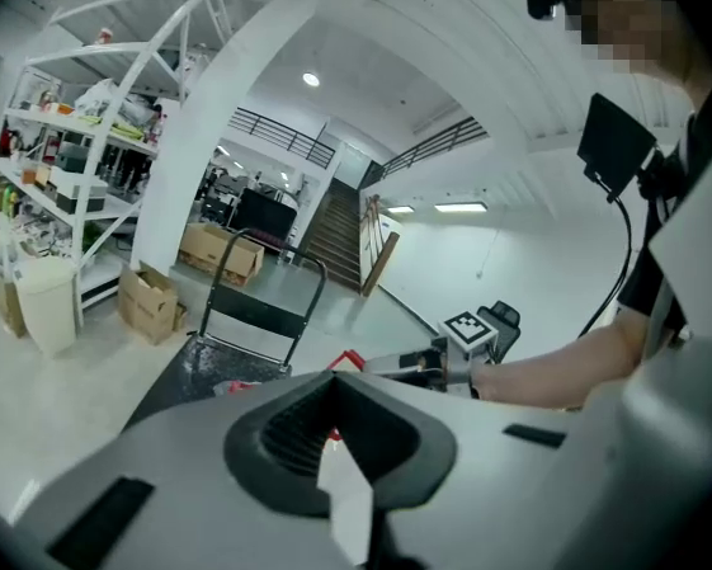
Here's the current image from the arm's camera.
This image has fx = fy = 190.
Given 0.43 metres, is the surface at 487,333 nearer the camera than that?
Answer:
yes
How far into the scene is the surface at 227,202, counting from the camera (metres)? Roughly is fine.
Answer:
It's roughly 2.58 metres from the lens.
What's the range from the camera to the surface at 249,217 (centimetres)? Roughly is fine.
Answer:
Estimated at 227 centimetres.
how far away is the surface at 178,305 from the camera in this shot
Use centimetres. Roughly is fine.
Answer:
Close to 94 centimetres.
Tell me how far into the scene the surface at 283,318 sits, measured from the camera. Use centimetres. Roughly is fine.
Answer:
Around 93 centimetres.
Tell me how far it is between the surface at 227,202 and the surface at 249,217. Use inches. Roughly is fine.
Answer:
It's about 33 inches.
